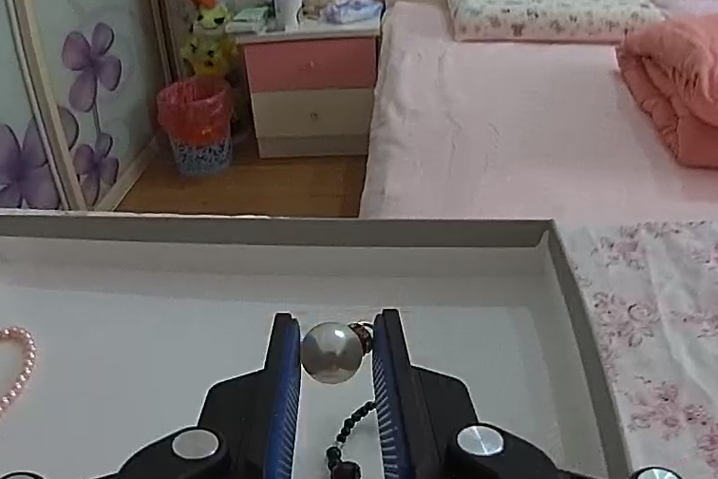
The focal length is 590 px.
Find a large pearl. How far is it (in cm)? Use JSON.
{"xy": [330, 348], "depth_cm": 12.1}
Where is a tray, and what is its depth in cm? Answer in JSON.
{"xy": [140, 314], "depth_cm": 28.3}
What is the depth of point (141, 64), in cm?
208.4
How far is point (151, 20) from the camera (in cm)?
215.9
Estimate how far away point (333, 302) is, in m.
0.28
